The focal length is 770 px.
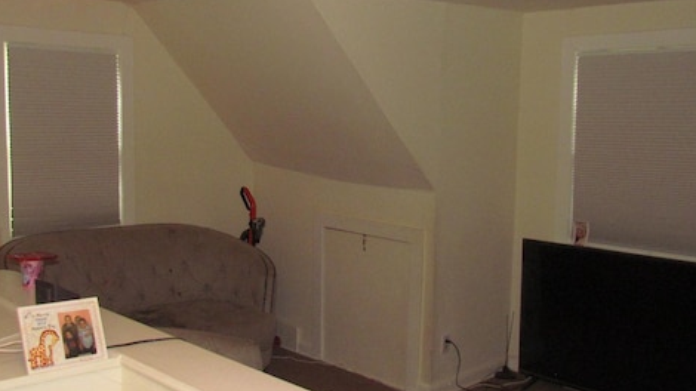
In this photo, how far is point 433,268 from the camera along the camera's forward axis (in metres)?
4.69

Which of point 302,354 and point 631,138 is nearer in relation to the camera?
point 631,138

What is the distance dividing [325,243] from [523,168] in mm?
1427

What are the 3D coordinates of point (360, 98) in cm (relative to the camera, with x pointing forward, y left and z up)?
(433, -7, 54)

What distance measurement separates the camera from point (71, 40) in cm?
483

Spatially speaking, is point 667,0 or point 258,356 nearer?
point 258,356

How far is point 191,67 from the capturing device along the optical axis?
17.3ft

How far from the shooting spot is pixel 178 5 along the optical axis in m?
4.66

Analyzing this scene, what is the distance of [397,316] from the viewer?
4.88m

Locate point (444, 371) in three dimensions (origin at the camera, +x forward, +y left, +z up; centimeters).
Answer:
(480, -60, -109)

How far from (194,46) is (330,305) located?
6.43ft

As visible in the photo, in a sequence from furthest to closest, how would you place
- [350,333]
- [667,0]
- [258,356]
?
1. [350,333]
2. [667,0]
3. [258,356]

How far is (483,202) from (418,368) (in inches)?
44.5

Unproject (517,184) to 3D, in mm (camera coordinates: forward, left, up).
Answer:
(5183, -1130, 73)

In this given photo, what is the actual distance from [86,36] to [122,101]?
477 mm

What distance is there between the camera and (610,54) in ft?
15.3

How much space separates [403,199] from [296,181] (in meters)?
1.01

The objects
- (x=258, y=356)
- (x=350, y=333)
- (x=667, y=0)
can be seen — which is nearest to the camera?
(x=258, y=356)

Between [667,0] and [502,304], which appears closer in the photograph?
[667,0]

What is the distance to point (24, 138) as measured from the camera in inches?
184

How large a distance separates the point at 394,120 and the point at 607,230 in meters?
1.52

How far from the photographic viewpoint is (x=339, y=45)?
4.03 meters

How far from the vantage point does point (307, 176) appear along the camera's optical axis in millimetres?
5443
